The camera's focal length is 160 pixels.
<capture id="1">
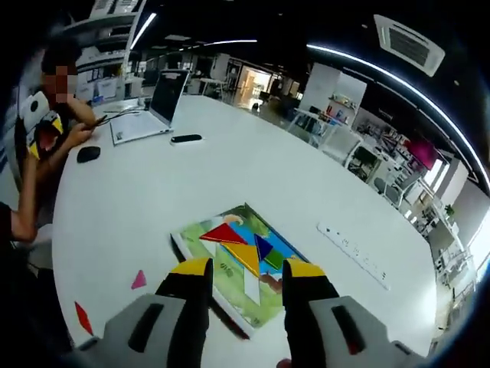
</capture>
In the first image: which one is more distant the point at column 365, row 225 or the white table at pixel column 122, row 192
point at column 365, row 225
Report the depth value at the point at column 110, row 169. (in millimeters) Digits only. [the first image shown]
330
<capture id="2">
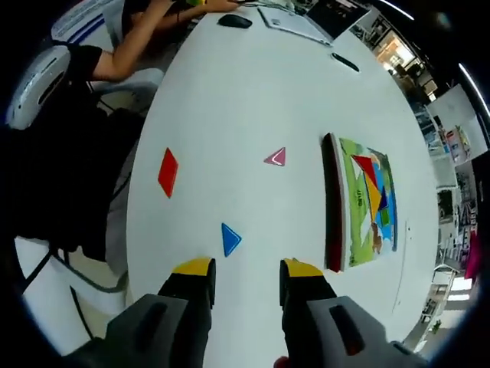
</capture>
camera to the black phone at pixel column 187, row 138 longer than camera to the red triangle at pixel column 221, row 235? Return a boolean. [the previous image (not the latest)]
true
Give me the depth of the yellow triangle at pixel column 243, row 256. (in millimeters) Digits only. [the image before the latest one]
243
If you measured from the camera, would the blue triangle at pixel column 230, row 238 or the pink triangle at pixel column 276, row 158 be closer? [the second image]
blue triangle
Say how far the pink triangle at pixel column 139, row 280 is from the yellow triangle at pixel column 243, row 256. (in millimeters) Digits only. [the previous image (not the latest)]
177
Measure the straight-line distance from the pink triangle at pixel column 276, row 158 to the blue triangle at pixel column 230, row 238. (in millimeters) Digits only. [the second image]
120
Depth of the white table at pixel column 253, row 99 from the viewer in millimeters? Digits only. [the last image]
232
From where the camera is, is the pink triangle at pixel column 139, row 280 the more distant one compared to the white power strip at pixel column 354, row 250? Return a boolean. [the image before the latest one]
false
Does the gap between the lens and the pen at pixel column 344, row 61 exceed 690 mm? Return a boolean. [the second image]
false
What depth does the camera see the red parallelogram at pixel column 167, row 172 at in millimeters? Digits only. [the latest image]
183
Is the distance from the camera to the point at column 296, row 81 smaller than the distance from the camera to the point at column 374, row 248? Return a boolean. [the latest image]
false
